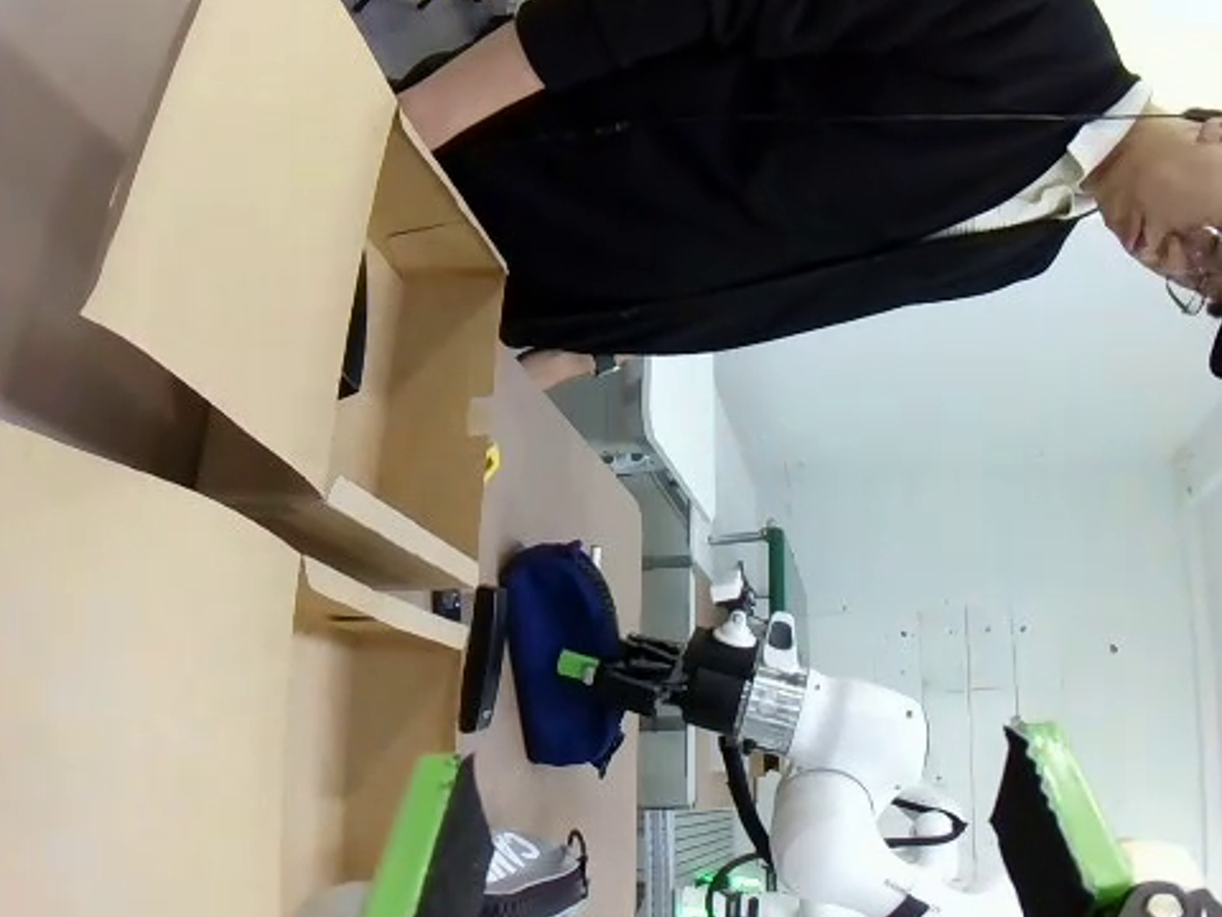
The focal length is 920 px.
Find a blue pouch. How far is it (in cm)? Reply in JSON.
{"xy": [563, 612], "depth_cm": 88.0}
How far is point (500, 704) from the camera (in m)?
0.803
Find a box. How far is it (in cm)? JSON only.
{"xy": [281, 174], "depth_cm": 35.6}
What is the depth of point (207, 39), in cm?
27.6
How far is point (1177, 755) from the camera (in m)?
3.022
